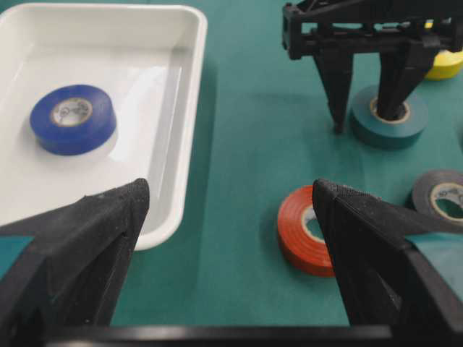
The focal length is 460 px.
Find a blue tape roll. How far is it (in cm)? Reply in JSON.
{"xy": [73, 121], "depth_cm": 43.4}
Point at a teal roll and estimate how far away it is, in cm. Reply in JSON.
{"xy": [378, 133], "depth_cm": 41.5}
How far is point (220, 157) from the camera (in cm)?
41.8
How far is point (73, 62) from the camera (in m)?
0.500
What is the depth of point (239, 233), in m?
0.370
